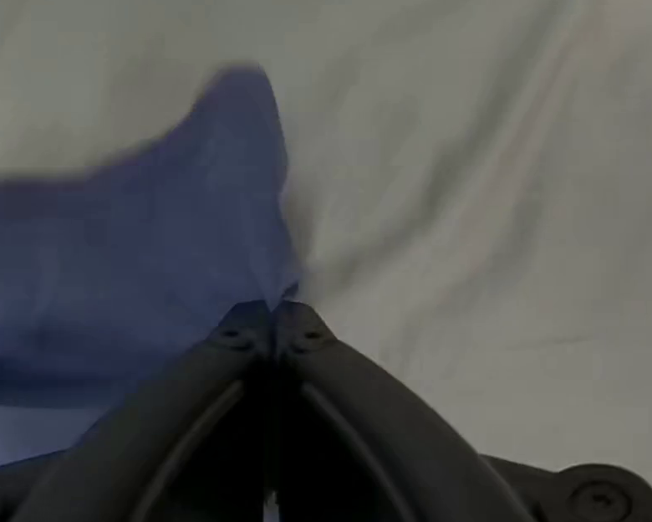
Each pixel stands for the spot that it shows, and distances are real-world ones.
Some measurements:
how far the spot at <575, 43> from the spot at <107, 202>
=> Approx. 24.8 centimeters.
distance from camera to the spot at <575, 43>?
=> Approx. 22.0 centimeters.
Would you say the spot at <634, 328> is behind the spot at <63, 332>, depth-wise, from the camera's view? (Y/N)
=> Y.
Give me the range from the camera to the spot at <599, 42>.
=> Approx. 22.4 centimeters.
